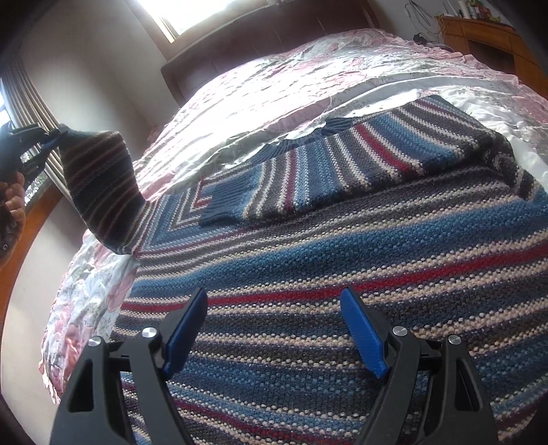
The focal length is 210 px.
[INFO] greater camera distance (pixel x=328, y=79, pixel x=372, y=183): pixel x=328, y=79
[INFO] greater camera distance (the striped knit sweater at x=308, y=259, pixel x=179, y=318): striped knit sweater at x=308, y=259
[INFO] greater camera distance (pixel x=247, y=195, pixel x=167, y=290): pixel x=247, y=195
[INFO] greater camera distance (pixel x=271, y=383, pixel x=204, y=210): pixel x=204, y=210
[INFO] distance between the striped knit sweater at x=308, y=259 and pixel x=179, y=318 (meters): 0.109
